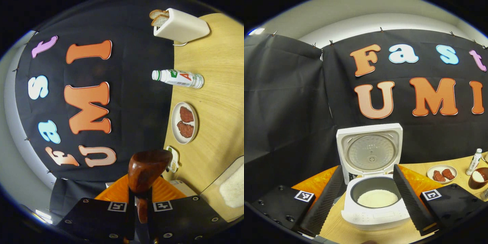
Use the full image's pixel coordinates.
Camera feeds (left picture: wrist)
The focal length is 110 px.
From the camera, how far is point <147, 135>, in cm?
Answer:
From the lens, point <147, 135> is about 79.9 centimeters away.
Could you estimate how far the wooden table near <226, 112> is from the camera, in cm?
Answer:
The estimated depth of the wooden table near <226, 112> from the camera is 20.8 centimeters.
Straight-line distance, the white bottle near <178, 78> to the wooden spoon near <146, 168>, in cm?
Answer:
distance from the white bottle near <178, 78> to the wooden spoon near <146, 168> is roughly 34.2 centimeters
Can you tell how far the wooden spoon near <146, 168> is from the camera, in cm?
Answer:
The wooden spoon near <146, 168> has a depth from the camera of 7.1 centimeters.
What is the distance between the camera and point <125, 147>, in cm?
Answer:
Point <125, 147> lies at roughly 86.0 centimeters from the camera.
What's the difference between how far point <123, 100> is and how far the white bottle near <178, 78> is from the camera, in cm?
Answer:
From the camera, point <123, 100> is more distant than the white bottle near <178, 78> by 38.1 centimeters.
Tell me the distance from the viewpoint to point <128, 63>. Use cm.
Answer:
The depth of point <128, 63> is 56.2 centimeters.
